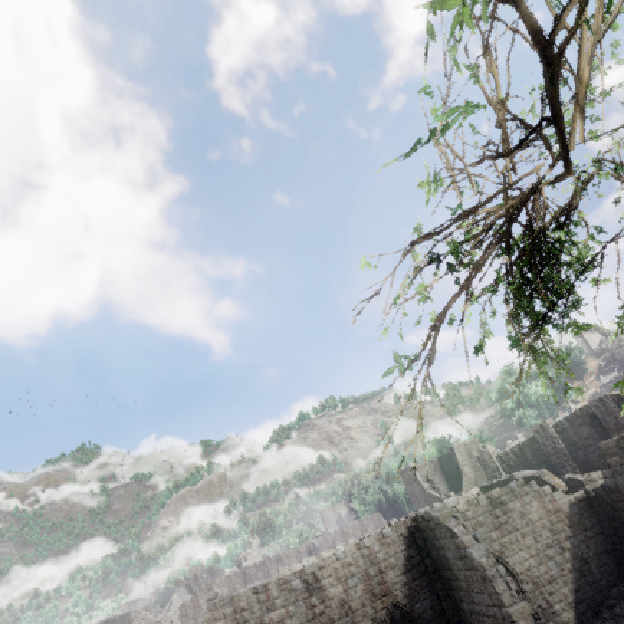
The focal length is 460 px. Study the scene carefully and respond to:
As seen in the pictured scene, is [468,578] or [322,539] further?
[322,539]

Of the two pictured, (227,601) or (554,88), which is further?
(227,601)

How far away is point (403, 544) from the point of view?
21011 millimetres

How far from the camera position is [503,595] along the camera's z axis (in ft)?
52.1

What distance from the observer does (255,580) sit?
60852mm

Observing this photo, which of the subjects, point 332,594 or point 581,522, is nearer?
point 332,594

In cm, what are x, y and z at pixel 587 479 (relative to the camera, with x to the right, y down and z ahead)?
(1427, 879, 2370)

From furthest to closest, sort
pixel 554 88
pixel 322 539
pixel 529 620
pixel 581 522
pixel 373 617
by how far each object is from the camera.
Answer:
pixel 322 539 → pixel 581 522 → pixel 373 617 → pixel 529 620 → pixel 554 88

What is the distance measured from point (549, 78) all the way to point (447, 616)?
23221 mm

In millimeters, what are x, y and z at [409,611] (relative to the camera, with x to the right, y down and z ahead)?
(4252, 13239, 19518)

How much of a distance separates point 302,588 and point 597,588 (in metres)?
14.1

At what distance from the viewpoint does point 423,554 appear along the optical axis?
811 inches

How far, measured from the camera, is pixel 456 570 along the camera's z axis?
60.7ft

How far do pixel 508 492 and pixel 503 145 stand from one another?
25.0 m

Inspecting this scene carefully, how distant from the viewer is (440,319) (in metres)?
2.02

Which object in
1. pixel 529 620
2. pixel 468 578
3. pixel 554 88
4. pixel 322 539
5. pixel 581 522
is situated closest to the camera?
pixel 554 88

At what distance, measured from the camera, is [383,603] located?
1959 centimetres

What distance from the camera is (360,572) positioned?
20077mm

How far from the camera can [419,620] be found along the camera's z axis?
19399 mm

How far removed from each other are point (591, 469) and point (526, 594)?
13679 mm

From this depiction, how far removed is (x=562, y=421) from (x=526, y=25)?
36150 millimetres

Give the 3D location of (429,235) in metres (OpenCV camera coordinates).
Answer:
(0.59, -0.38, 2.37)

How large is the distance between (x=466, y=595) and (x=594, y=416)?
18666mm
